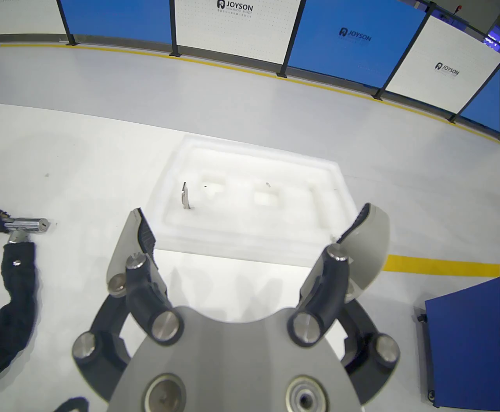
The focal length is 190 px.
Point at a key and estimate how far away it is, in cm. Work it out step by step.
Pixel: (184, 194)
Edges: (183, 184), (187, 209)
Apparent size = √((187 − 183)² + (209 − 184)²) = 25 px
Physical size ≈ 3.4 cm
Distance from the camera = focal length × physical size ÷ apparent size = 190 × 3.4 ÷ 25 = 25.8 cm
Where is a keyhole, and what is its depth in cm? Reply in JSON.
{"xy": [43, 224], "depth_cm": 23.5}
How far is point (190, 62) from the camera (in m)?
2.753
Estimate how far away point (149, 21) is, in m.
2.520
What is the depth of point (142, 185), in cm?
30.7
